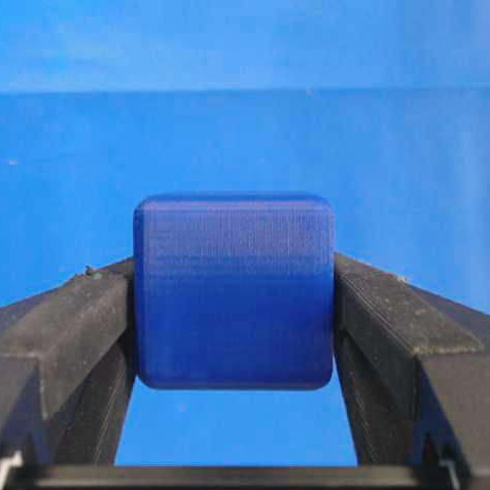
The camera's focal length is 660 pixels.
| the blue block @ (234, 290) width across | 4.2 cm. |
